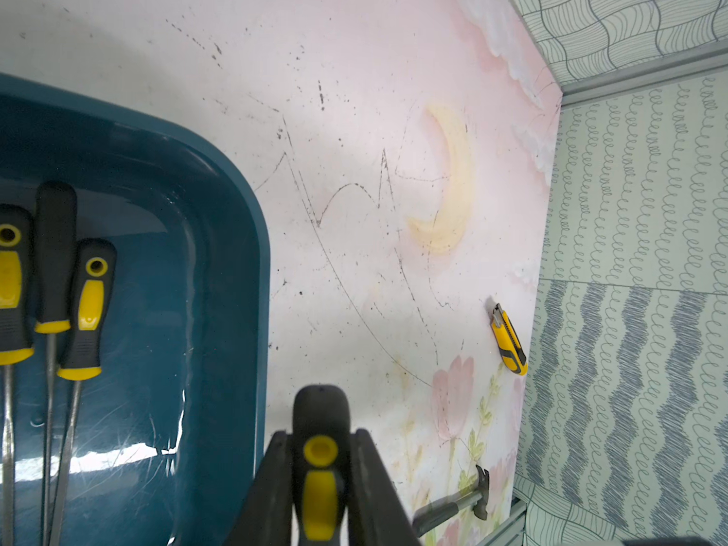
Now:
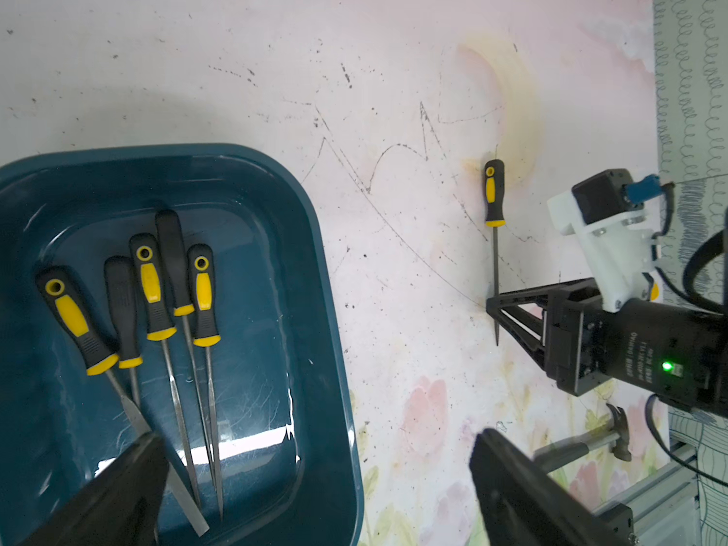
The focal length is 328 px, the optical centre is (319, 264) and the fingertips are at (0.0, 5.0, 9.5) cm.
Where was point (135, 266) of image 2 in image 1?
out of view
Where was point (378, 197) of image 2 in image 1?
[326, 232]
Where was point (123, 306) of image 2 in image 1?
out of view
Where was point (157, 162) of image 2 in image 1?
[60, 114]
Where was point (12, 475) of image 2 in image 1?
out of view
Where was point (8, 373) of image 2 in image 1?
out of view
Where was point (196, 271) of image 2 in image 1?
[85, 275]
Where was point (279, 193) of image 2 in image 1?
[225, 201]
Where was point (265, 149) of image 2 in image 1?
[217, 144]
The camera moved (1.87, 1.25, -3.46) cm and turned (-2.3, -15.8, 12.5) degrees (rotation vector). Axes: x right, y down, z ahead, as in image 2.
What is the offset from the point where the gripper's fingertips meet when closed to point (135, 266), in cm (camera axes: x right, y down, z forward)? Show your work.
In image 1: out of view, so can't triangulate
Depth by eye ≈ 19.4 cm
Right of the camera = (x − centre x) × depth ÷ focal length = (135 − 319) × 19.4 ÷ 328 = -10.9 cm
Down from the camera = (y − centre y) × depth ÷ focal length = (266 − 264) × 19.4 ÷ 328 = 0.1 cm
Offset = (right, down, depth) − fingertips = (-10.9, 0.1, 19.4) − (0.0, 5.0, 9.5) = (-10.9, -4.9, 9.9) cm
Between the fingers? no
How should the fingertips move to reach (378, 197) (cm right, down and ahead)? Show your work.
In image 1: (326, 232)
Lens distortion: small
Without the rotation = (326, 232) rotated by (2.3, 15.8, -12.5) degrees = (410, 206)
Shift in x = 410 − 378 = 32 px
Pixels from centre = 410 − 319 = 91 px
Depth = (focal length × move right − pixels from centre × move ahead) ÷ shift = (328 × 1.87 − 91 × (-3.46)) ÷ 32 = (613.36 − (-314.86)) ÷ 32 = 928.22 ÷ 32 = 29.0 cm
Right of the camera ≈ 5.2 cm
Down from the camera ≈ -5.6 cm
Offset = (right, down, depth) − fingertips = (5.2, -5.6, 29.0) − (0.0, 5.0, 9.5) = (5.2, -10.6, 19.5) cm
Between the fingers? no
